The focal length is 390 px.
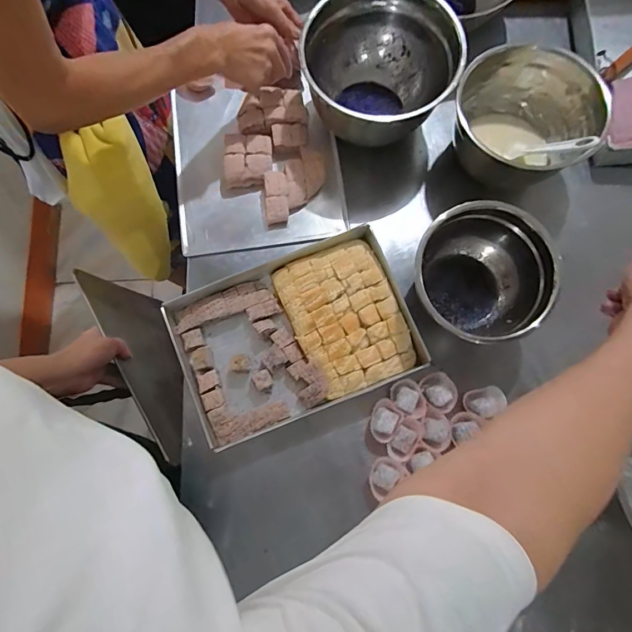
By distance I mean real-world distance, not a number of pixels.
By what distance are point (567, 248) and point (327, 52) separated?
0.47 meters

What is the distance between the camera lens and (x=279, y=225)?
23.38 inches

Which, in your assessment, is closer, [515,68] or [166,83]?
[166,83]

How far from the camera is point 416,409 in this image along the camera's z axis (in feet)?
1.75

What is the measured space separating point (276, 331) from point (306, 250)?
122 millimetres

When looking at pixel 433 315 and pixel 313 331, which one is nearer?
pixel 433 315

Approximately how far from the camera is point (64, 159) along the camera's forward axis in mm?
543

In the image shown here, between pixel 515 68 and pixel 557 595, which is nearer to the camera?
pixel 557 595

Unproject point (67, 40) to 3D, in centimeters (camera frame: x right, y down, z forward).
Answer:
(-30.9, -34.0, 48.7)

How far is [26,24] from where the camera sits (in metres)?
0.34

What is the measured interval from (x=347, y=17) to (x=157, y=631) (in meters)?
0.71

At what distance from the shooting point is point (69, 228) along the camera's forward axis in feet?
4.35

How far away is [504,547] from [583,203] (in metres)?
0.57

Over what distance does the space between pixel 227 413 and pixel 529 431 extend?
363mm

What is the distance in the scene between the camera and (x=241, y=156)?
1.941ft

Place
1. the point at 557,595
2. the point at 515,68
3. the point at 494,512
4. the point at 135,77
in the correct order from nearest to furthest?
1. the point at 494,512
2. the point at 135,77
3. the point at 557,595
4. the point at 515,68

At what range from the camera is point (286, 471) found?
0.54 m

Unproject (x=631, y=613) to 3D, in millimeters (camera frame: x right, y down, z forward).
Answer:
(389, 371, 491)

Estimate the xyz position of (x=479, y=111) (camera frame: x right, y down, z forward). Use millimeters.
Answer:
(248, -310, 633)

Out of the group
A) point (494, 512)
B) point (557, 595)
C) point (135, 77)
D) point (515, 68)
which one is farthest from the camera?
point (515, 68)

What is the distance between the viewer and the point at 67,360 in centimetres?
46.2

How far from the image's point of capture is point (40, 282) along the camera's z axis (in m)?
1.27

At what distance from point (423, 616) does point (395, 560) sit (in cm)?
2.6
